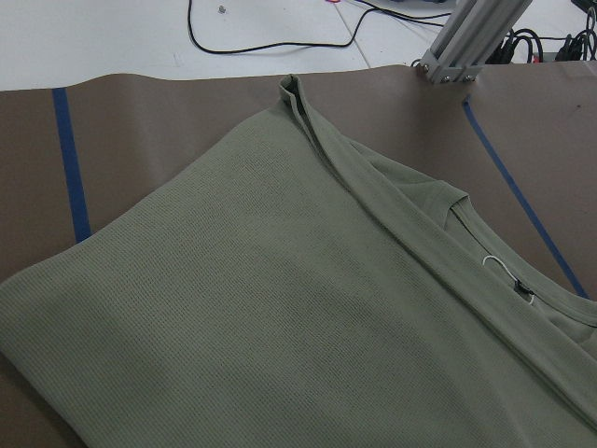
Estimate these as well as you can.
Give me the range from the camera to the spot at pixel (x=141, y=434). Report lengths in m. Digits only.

0.252

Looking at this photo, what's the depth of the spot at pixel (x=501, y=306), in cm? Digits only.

35.9

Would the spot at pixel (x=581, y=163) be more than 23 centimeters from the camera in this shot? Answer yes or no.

Yes.

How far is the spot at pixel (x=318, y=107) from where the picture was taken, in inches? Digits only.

16.7

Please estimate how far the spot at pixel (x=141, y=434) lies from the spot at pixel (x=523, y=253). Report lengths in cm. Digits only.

34.9

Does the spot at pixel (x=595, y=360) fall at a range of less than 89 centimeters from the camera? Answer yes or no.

Yes.

